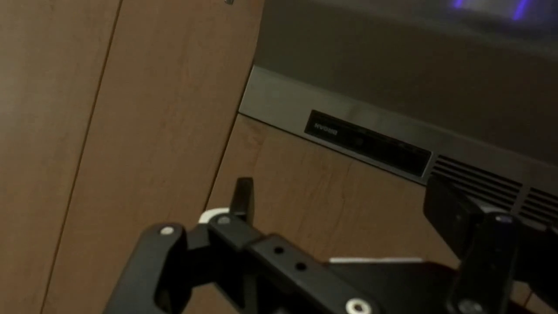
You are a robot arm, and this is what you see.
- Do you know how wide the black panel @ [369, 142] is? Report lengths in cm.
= 3.0
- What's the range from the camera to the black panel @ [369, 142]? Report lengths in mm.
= 367
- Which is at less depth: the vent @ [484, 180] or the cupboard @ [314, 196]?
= vent
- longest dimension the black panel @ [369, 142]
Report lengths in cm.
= 14.2
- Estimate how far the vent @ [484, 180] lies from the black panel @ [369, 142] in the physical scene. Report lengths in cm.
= 12.1
